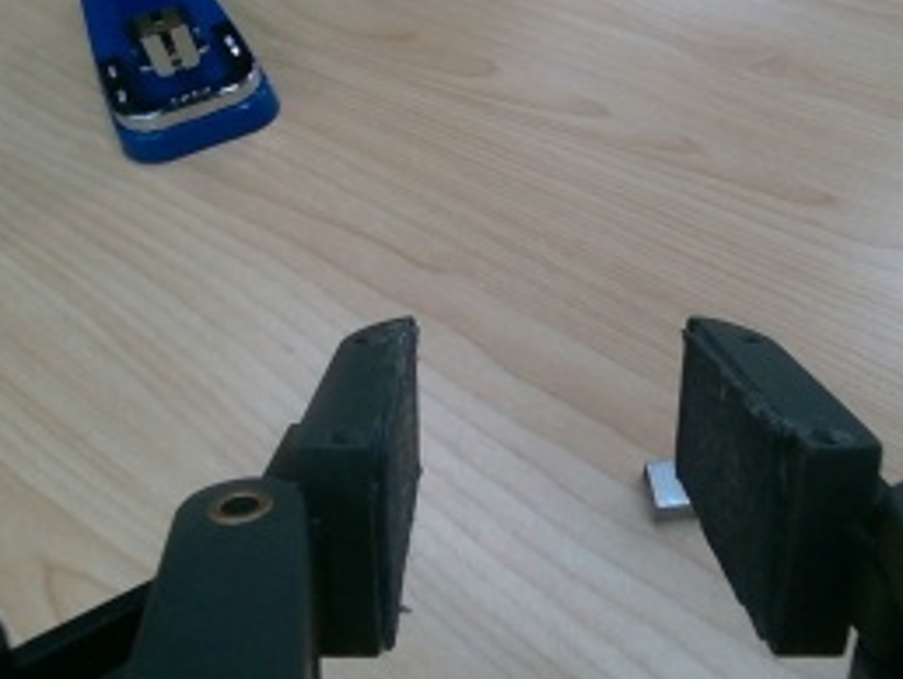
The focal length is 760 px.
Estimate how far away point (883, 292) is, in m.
0.217
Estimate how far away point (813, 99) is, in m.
0.272
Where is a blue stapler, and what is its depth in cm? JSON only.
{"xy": [180, 75], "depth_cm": 27.4}
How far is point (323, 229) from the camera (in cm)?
24.6
